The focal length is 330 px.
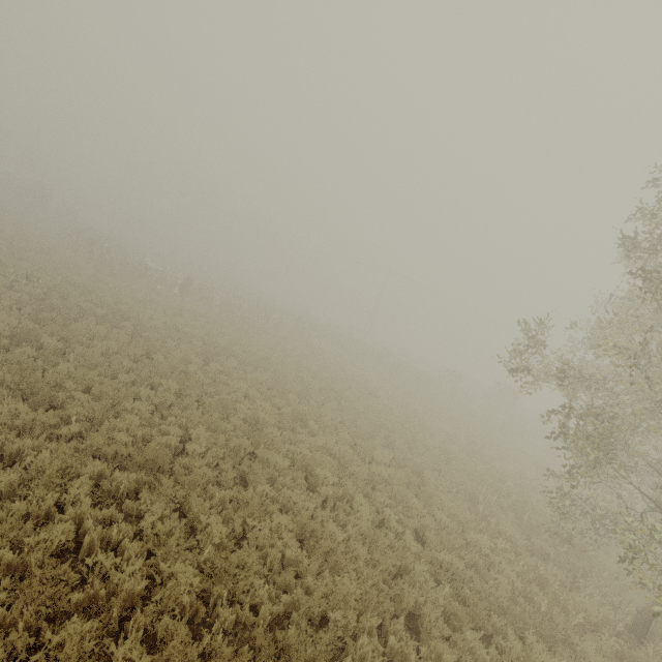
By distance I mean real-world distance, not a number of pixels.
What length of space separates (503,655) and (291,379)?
1208cm

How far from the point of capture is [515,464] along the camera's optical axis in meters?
17.9

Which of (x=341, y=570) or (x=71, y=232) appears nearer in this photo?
(x=341, y=570)

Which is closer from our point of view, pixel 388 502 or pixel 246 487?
pixel 246 487

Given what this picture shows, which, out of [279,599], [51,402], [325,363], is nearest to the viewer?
[279,599]

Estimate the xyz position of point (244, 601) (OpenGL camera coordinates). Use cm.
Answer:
(-136, -426, -521)

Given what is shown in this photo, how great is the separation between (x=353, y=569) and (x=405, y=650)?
5.10 ft

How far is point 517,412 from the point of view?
3453 cm

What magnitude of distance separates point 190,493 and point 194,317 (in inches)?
654

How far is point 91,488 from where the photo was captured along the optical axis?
5.73 metres

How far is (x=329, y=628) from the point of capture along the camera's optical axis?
17.4 feet

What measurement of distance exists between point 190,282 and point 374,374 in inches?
668

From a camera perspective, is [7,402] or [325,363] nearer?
[7,402]

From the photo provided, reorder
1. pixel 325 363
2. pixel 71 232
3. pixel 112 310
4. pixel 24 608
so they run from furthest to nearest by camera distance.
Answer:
pixel 71 232, pixel 325 363, pixel 112 310, pixel 24 608

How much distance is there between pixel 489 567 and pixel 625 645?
2.72 meters

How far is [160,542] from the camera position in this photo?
17.7 feet

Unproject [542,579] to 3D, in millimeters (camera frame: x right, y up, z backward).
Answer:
(5492, -6459, -8594)

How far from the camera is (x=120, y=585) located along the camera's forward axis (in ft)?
14.5

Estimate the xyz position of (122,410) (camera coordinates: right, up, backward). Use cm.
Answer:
(-544, -207, -864)

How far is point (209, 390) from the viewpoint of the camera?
11422mm

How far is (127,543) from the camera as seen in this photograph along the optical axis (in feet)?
16.9
